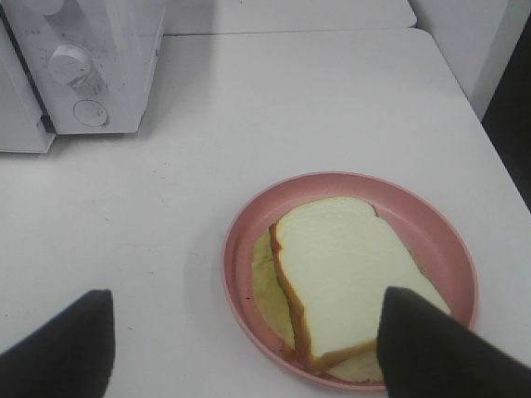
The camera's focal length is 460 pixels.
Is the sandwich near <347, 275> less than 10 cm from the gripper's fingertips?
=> no
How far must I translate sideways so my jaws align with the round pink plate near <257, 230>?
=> Roughly 1.6 cm right for the round pink plate near <257, 230>.
